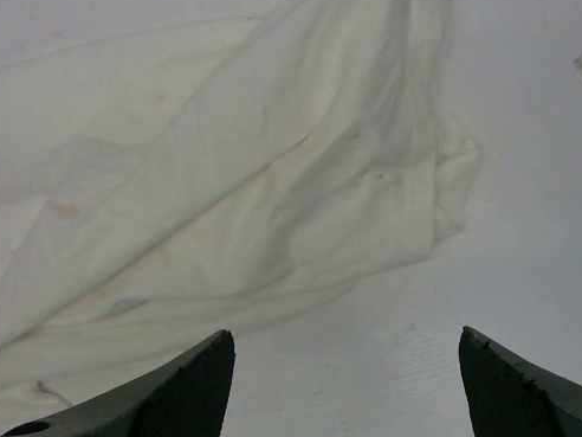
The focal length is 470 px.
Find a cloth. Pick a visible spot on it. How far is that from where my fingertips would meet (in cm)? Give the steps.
Where the fingertips would meet: at (346, 330), depth ≈ 14.9 cm
Cloth: at (178, 184), depth ≈ 30.0 cm
Ahead = object depth - fingertip depth = 30.0 - 14.9 = 15.1 cm
Right of the fingertips ≈ -11.1 cm
Down from the fingertips ≈ -7.6 cm
Straight-line distance = sqrt(ahead^2 + right^2 + down^2) = sqrt(15.1^2 + (-11.1)^2 + (-7.6)^2) = 20.2 cm
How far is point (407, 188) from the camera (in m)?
0.305
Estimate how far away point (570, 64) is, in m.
0.301
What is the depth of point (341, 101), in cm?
29.7
